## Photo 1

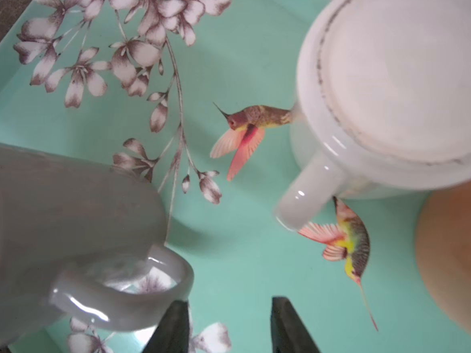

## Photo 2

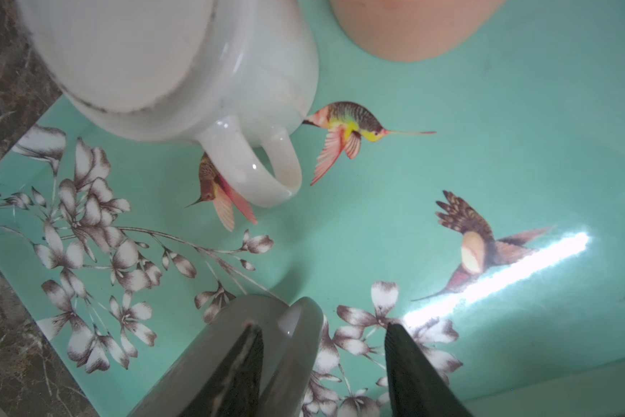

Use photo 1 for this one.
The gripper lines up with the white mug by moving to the right.
